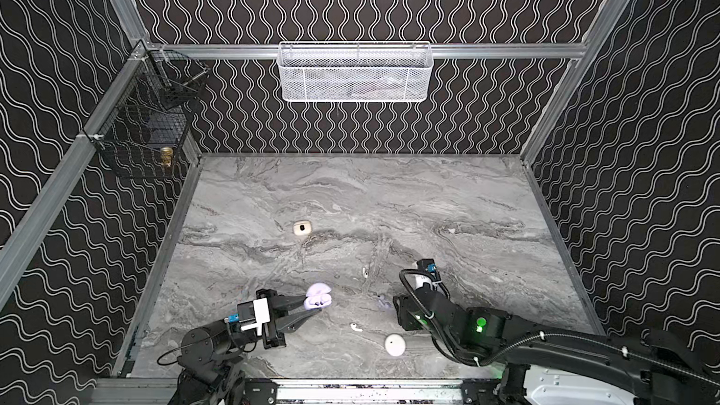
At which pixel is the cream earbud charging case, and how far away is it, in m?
(301, 228), 1.017 m
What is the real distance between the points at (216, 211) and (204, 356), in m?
0.593
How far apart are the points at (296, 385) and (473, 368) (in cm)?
40.8
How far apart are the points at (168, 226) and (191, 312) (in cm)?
34.0
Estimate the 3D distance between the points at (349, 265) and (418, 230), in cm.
23.6
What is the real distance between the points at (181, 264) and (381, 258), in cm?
55.9
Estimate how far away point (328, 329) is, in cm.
86.0
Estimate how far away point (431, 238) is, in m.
1.021
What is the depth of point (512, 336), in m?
0.549
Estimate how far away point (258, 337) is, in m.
0.597
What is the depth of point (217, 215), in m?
1.074
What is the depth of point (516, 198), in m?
1.112
